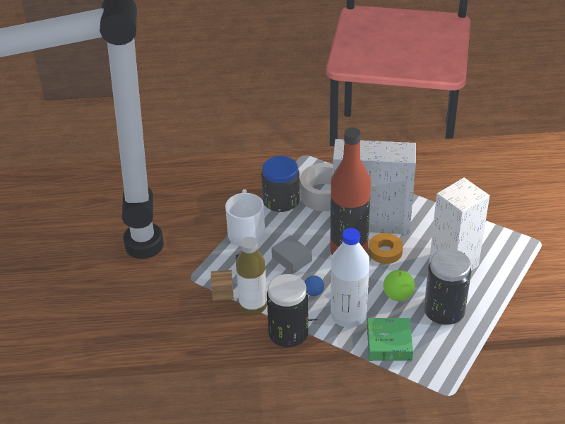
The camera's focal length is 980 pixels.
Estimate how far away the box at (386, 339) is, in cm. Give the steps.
Actual span ≈ 7.8 cm
Edge pixels: (368, 339), (411, 339)
Span in pixels = 411 − 368 = 43 px
Distance from the camera = focal length × actual span / span in pixels = 980 × 7.8 / 43 = 177.8 cm
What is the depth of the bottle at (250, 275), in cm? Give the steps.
Actual span ≈ 5.2 cm
Edge pixels: (236, 276), (265, 274)
Span in pixels = √((265 − 236)² + (276 − 274)²) = 29 px
Distance from the camera = focal length × actual span / span in pixels = 980 × 5.2 / 29 = 175.7 cm
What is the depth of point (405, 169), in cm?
189.0
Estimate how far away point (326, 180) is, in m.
2.122
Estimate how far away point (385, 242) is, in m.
1.977
